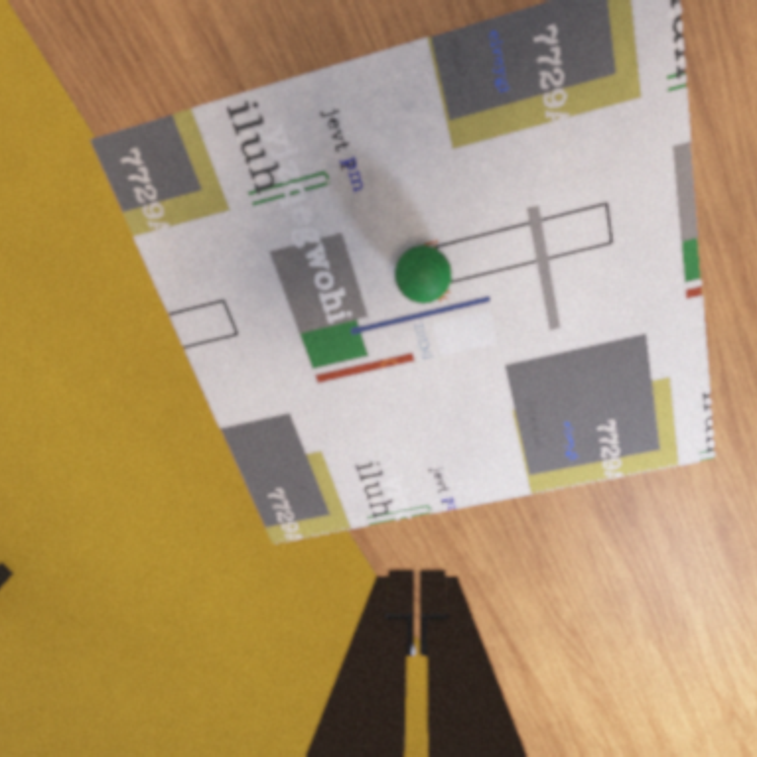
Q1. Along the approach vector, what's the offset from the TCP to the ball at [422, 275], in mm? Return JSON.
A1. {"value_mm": 278}

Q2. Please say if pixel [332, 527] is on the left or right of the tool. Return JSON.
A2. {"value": "left"}

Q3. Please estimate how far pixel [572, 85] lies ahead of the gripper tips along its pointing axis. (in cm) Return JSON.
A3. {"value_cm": 31.7}

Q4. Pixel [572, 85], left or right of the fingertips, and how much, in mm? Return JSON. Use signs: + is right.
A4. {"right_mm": 97}

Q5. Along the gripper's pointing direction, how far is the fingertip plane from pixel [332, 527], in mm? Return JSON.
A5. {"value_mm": 314}

